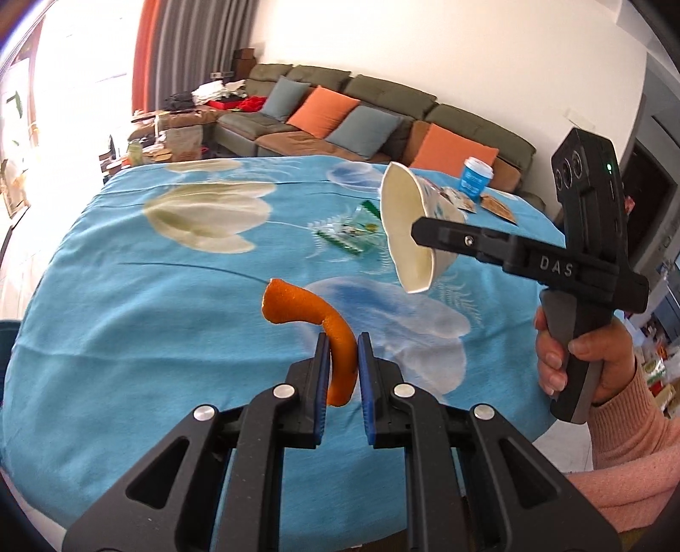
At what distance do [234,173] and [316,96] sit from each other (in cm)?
170.0

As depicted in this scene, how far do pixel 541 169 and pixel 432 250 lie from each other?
1.64m

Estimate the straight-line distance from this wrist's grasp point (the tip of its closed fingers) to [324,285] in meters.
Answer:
0.08

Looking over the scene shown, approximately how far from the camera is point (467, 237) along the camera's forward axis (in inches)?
5.30

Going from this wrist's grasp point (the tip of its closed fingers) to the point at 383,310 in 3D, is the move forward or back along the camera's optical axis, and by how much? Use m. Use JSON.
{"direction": "forward", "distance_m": 0.070}

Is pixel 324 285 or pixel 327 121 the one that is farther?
pixel 327 121

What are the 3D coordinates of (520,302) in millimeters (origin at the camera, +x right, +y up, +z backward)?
(206, -32, -250)

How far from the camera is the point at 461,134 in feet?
4.06

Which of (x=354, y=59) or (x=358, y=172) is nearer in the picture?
(x=358, y=172)

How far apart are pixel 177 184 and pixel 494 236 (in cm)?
33.3

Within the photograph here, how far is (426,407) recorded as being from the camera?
2.69 inches

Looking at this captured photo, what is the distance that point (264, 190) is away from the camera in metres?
0.29

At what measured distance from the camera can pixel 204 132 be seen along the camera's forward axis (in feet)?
5.76

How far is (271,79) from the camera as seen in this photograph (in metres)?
1.95

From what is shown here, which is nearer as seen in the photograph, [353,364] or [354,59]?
[353,364]

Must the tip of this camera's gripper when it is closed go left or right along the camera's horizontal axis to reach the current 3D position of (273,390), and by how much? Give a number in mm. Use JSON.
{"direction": "left", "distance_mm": 22}

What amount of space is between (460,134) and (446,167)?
0.955 feet

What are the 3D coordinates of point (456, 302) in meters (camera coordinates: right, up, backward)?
(0.106, -0.026, -0.227)

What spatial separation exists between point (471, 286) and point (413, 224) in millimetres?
135

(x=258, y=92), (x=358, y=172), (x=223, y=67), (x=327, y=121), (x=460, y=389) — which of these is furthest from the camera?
(x=223, y=67)

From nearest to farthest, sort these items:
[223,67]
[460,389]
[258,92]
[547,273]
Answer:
[547,273], [460,389], [258,92], [223,67]

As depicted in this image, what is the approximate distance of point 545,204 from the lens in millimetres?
1217

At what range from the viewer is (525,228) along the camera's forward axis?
0.42 metres

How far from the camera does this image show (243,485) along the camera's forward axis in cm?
4.1

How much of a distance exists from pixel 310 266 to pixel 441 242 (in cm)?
11.1

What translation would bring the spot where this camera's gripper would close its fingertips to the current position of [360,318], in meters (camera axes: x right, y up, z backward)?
(0.014, 0.003, -0.060)

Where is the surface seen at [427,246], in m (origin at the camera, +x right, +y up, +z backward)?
(0.052, 0.017, -0.154)
